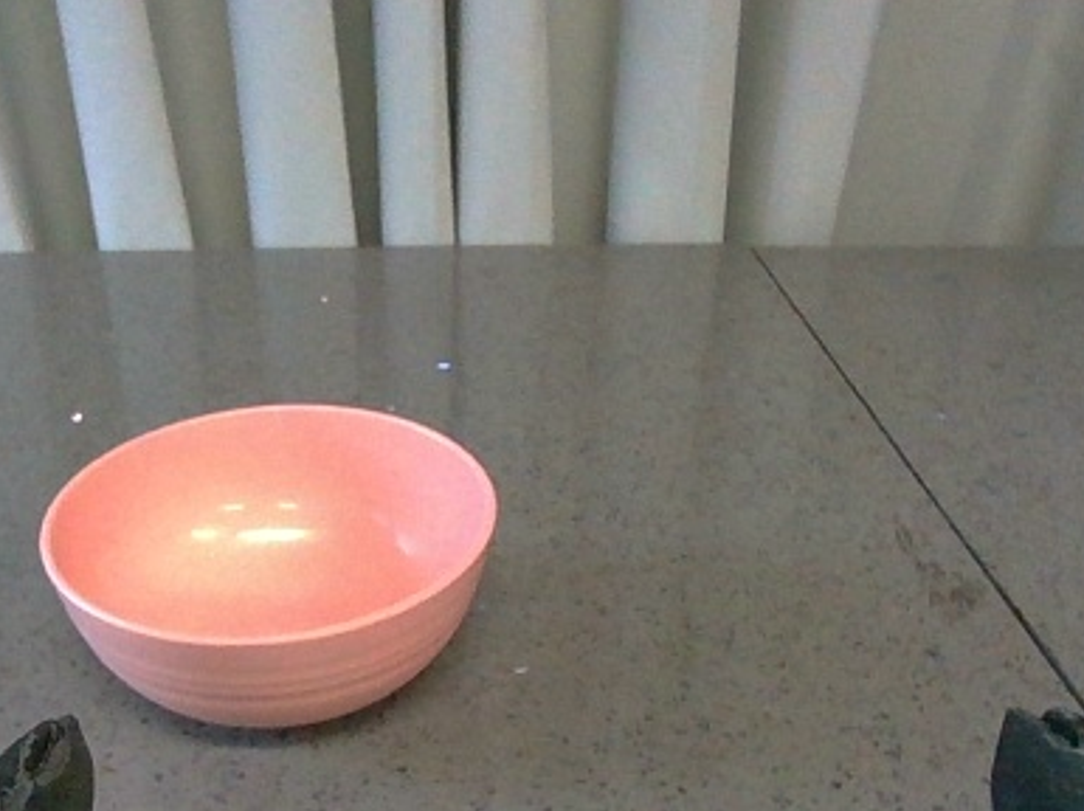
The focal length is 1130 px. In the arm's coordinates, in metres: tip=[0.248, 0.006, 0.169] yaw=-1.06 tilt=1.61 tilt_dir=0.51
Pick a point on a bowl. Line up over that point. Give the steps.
Bowl: at (268, 558)
Going straight down, the gripper lands: below the image
Gap right in the image ≈ -0.066 m
Gap up in the image ≈ 0.255 m
Image right, in the arm's axes = (cos(yaw), sin(yaw)) = (cos(-1.06), sin(-1.06)) = (0.489, -0.872)
Image up, in the arm's axes = (-sin(yaw), cos(yaw)) = (0.872, 0.489)
Move = gap right · image right + gap up · image up = -0.066 · (0.489, -0.872) + 0.255 · (0.872, 0.489) = (0.190, 0.182) m
New position = tip + move = (0.248, 0.006) + (0.190, 0.182) = (0.438, 0.188) m
Length of the move = √(0.190² + 0.182²) = 0.263 m
Lined up already (within 0.02 m)? 0.263 ≥ 0.02, so no
